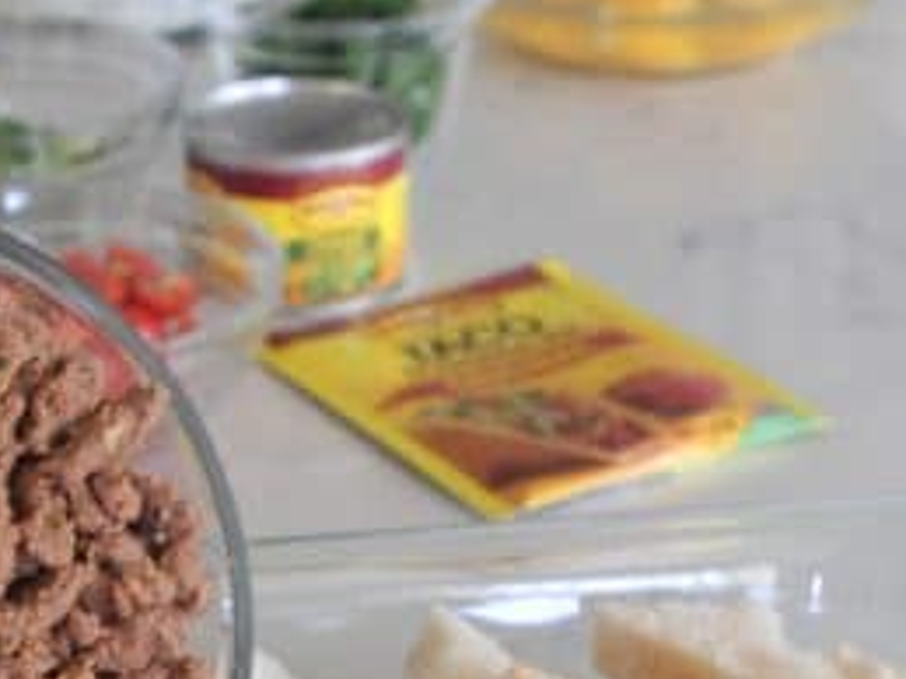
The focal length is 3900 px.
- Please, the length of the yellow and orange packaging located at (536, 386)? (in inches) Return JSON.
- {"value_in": 5.5}
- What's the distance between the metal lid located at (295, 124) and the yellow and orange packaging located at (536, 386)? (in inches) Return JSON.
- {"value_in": 4.4}
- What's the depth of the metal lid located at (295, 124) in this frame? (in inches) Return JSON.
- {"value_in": 40.2}
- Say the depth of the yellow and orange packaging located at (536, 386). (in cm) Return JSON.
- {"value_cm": 96.2}
